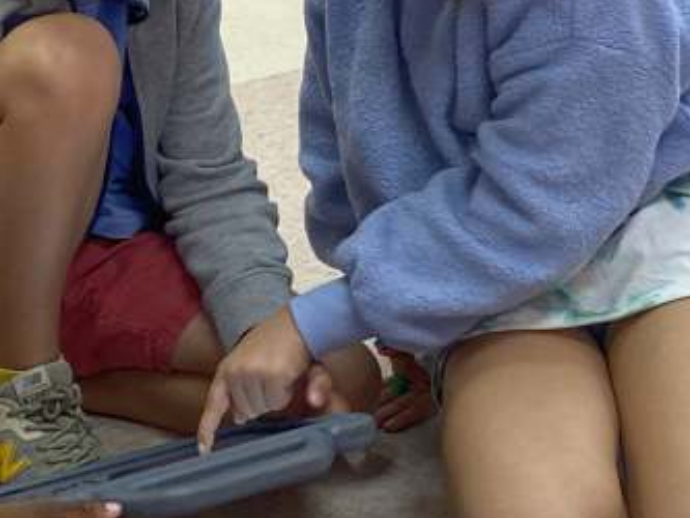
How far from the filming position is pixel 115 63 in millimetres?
1215

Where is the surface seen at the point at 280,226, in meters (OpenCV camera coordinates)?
(-0.05, -0.03, 1.63)

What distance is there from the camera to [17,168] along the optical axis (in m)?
1.19

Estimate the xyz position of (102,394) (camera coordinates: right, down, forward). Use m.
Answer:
(-0.17, 0.10, 1.35)

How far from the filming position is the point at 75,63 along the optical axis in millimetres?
1186

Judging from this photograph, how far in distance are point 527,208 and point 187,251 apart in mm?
285

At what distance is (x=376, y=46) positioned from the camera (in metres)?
1.22

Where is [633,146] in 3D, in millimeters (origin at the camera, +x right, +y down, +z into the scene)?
(169, -67, 1147)

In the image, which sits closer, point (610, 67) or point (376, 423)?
point (610, 67)

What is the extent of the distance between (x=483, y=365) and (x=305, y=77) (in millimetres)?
252

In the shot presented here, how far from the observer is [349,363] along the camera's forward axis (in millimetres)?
1318

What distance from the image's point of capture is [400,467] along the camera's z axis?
130 cm

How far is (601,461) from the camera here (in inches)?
44.6

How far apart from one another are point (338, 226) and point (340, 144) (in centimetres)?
9

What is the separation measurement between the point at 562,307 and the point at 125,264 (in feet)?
1.02

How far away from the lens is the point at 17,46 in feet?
3.89

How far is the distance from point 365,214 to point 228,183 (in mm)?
118

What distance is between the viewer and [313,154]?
52.0 inches

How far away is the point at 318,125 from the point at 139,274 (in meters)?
0.16
